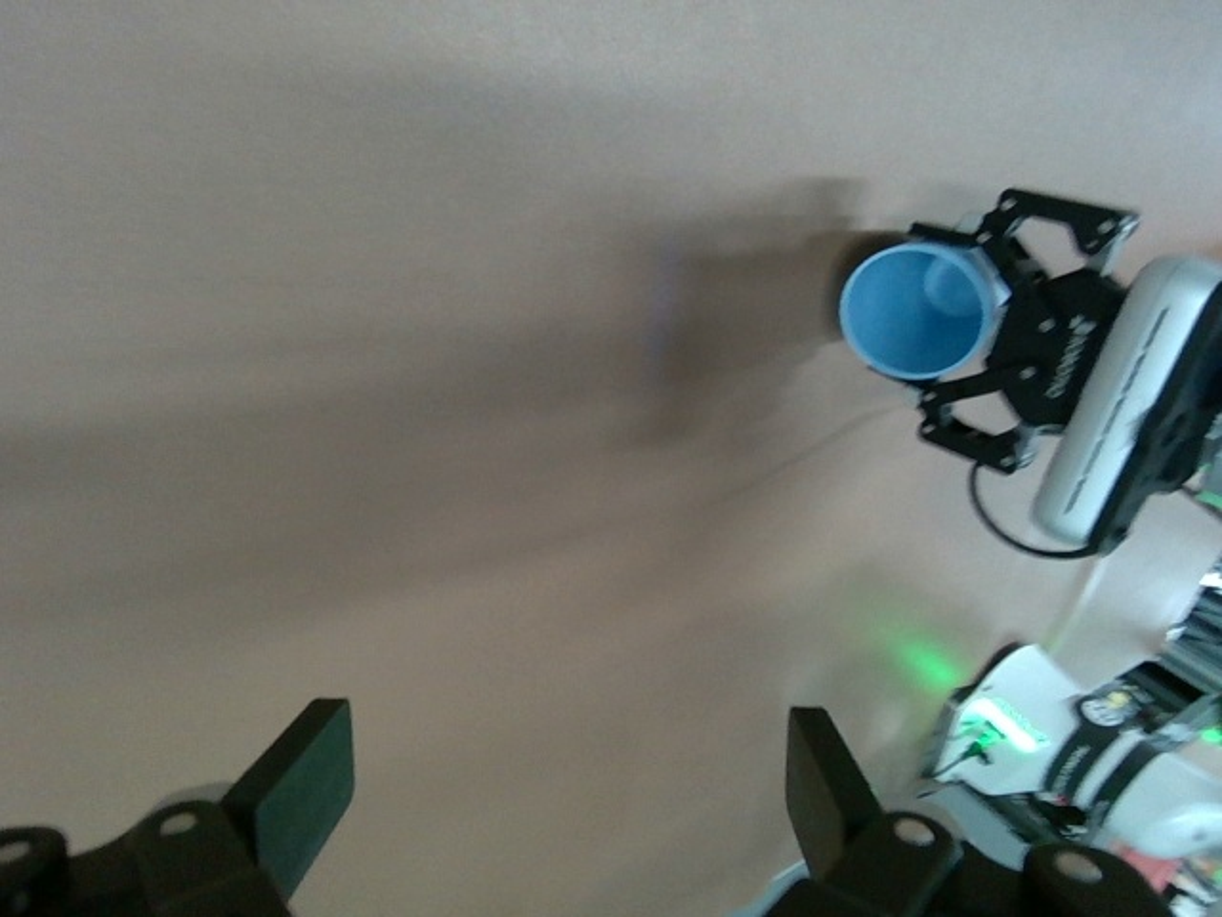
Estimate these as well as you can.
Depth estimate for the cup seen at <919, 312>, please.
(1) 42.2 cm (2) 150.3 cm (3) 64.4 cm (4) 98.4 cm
1
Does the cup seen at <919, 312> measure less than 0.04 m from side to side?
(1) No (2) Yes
1
